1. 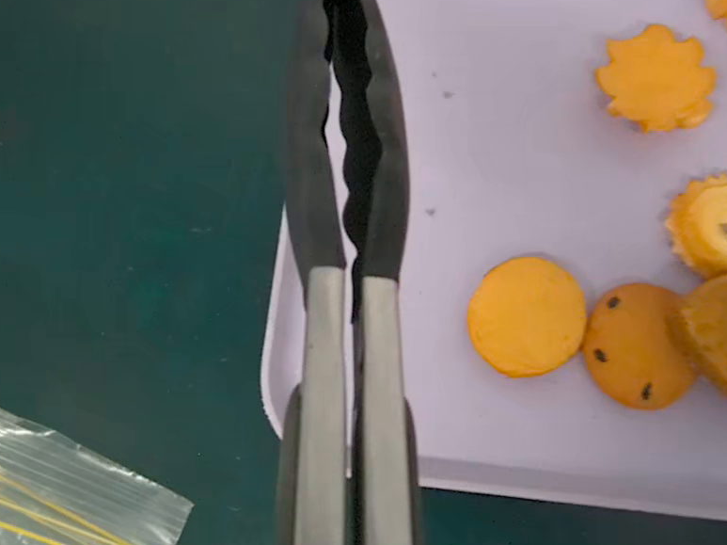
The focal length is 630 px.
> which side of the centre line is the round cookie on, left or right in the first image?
right
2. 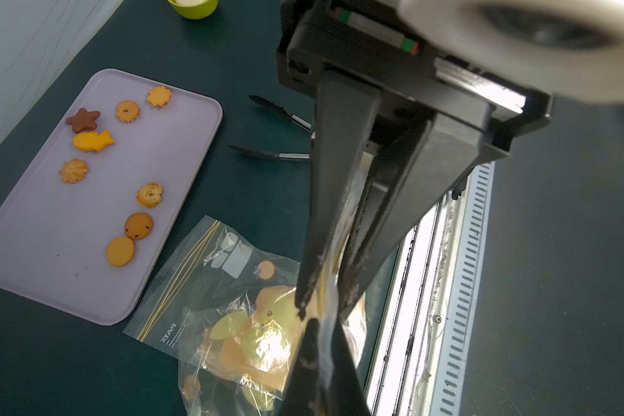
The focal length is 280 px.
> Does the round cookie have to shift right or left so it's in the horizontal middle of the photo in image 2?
right
